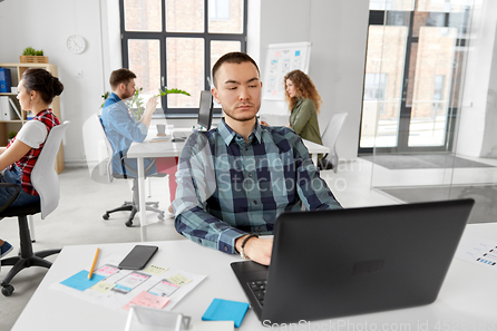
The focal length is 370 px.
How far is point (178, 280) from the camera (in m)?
0.86
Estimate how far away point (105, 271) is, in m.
0.91
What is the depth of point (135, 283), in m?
0.84
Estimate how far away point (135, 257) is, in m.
0.97
